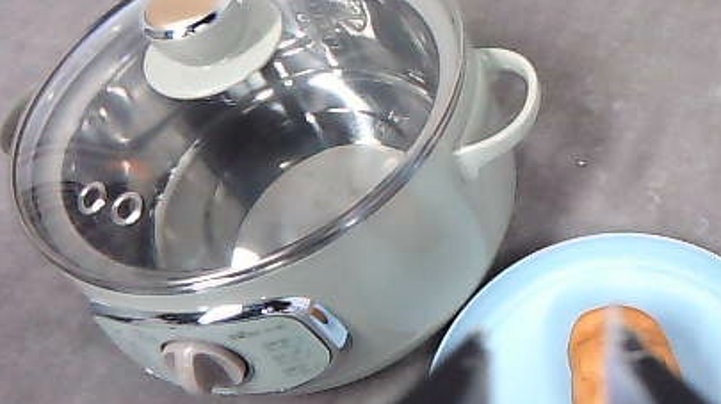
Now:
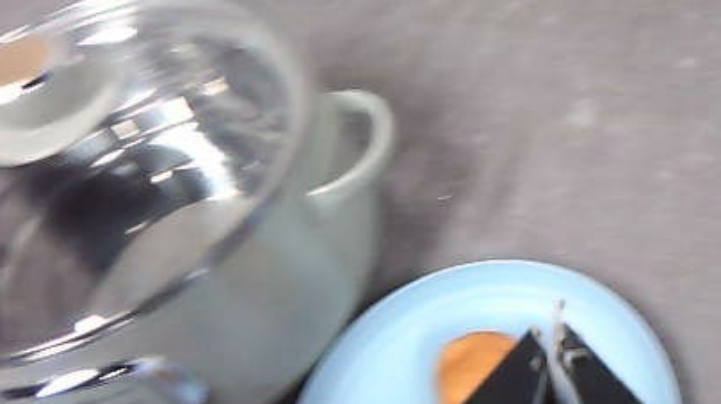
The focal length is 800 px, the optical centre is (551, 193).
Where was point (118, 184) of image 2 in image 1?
[271, 121]
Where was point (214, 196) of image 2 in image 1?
[361, 141]
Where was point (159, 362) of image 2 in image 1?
[308, 302]
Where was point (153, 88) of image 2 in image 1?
[309, 30]
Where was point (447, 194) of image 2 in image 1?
[584, 159]
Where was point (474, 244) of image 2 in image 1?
[611, 214]
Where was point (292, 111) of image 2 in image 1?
[443, 65]
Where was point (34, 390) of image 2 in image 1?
[193, 317]
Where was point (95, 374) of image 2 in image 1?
[249, 309]
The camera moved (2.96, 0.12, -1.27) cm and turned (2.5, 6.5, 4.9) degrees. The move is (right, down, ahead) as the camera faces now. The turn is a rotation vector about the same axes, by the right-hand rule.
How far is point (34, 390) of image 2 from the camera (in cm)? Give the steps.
Same point in image 1: (193, 317)
Lens distortion: small
With the camera's turn undone = (193, 317) rotated by (-2.5, -6.5, -4.9) degrees = (89, 398)
Disparity in x = 89 - 34 = 55 px
Pixels from centre = 89 - 551 = -462 px
Depth = (focal length × move right - pixels from centre × move ahead) / disparity = (800 × 2.96 - (-462) × (-1.27)) / 55 = (2368 - 586.74) / 55 = 1781.26 / 55 = 32.4 cm
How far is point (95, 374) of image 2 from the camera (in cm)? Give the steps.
Same point in image 1: (249, 309)
Lens distortion: small
With the camera's turn undone = (249, 309) rotated by (-2.5, -6.5, -4.9) degrees = (151, 383)
Disparity in x = 151 - 95 = 56 px
Pixels from centre = 151 - 551 = -400 px
Depth = (focal length × move right - pixels from centre × move ahead) / disparity = (800 × 2.96 - (-400) × (-1.27)) / 56 = (2368 - 508) / 56 = 1860 / 56 = 33.2 cm
